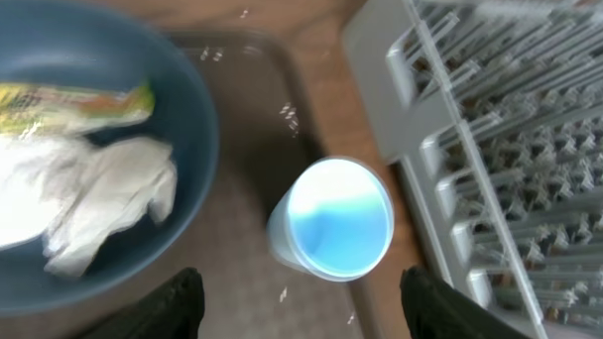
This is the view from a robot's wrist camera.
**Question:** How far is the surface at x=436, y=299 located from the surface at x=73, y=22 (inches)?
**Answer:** approximately 11.1 inches

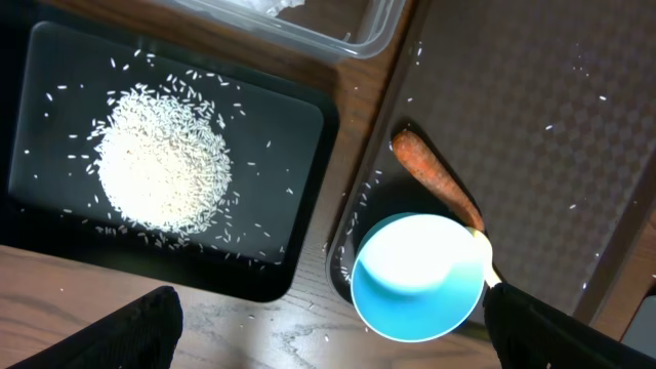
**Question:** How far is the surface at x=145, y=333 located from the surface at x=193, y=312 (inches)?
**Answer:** approximately 11.1 inches

